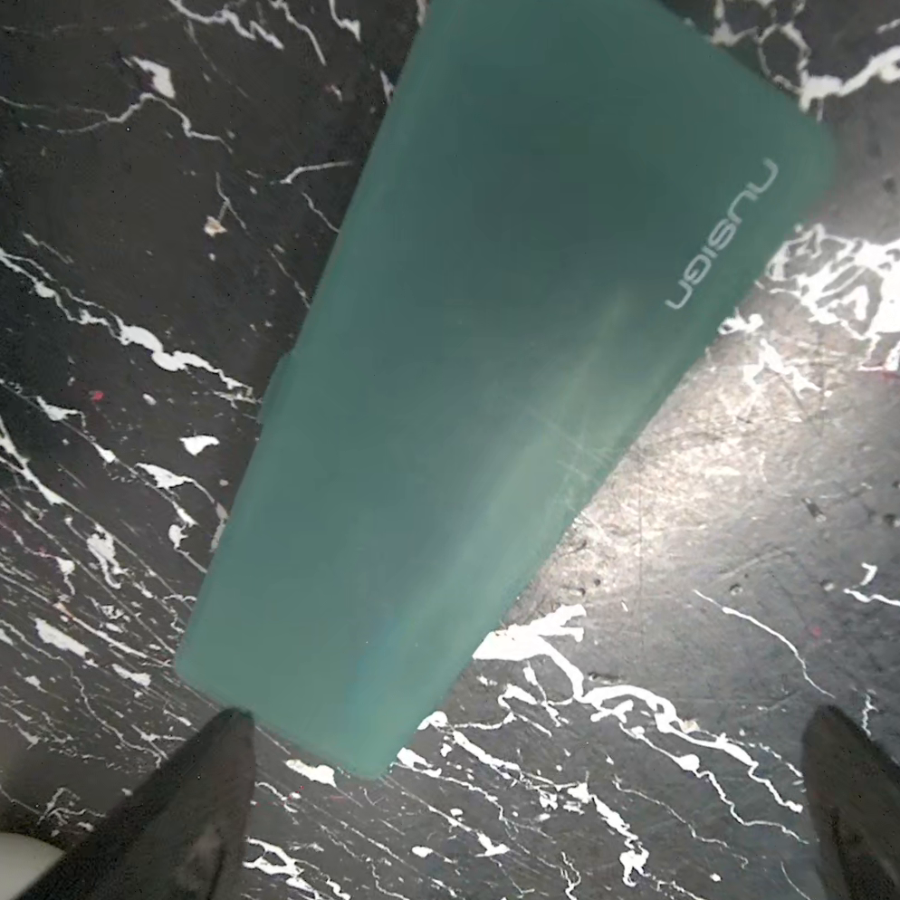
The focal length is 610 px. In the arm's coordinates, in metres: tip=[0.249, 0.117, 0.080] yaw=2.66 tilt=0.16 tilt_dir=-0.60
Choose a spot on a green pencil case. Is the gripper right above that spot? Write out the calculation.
Green pencil case: pixel (592, 177)
Where the gripper would land: (570, 538)
Error right in the image ~ 0.002 m
Error up in the image ~ 0.072 m
Image right, in the arm's axes = (cos(yaw), sin(yaw)) = (cos(2.66), sin(2.66)) = (-0.886, 0.463)
Image up, in the arm's axes = (-sin(yaw), cos(yaw)) = (-0.463, -0.886)
Move = error right * image right + error up * image up = 0.002 * (-0.886, 0.463) + 0.072 * (-0.463, -0.886) = (-0.035, -0.063) m
New position = tip + move = (0.249, 0.117) + (-0.035, -0.063) = (0.214, 0.054) m
Distance to move = sqrt((-0.035)**2 + (-0.063)**2) = 0.072 m
Lined up (within 0.02 m)? 0.072 >= 0.02, so no
